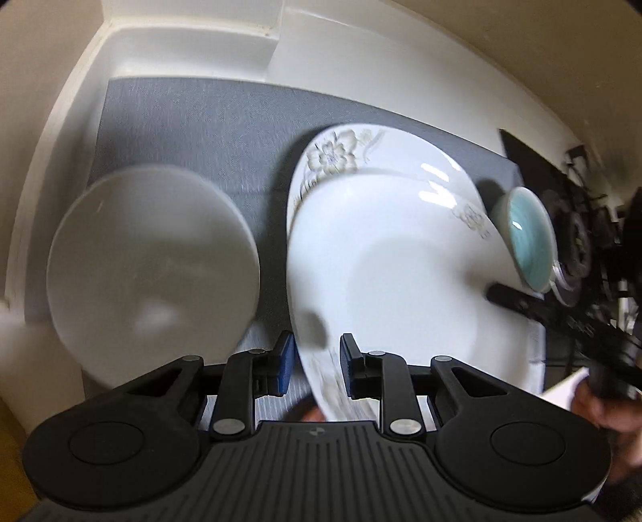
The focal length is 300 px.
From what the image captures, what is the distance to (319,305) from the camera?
165 millimetres

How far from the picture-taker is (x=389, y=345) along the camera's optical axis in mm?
198

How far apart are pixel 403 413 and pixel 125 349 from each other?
0.502 ft

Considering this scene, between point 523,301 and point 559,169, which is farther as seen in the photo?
point 559,169

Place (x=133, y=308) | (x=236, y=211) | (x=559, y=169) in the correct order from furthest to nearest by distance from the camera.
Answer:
1. (x=559, y=169)
2. (x=236, y=211)
3. (x=133, y=308)

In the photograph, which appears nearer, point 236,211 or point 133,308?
point 133,308

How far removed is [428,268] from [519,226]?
160 mm

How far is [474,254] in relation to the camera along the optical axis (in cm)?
23.2

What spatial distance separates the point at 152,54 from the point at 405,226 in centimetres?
23.8

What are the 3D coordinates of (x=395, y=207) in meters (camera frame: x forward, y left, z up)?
(0.211, -0.055, 0.045)

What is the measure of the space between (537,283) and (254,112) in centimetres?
32.8

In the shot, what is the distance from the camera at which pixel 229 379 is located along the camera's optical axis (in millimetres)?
82

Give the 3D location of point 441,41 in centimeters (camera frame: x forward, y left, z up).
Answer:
(29.2, -16.4, 30.5)

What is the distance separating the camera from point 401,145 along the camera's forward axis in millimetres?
218

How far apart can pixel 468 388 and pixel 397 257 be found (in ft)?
0.454

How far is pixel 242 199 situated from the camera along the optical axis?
0.180 meters

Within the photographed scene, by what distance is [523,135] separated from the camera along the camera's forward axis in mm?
347

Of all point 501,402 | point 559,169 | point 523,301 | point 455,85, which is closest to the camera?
point 501,402

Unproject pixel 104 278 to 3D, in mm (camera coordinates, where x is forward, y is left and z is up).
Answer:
(143, 124, -4)

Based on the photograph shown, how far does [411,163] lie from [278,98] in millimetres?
114

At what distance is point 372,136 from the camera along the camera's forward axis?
0.210 meters

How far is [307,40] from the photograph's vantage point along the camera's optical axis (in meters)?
0.231

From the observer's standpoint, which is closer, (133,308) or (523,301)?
(133,308)
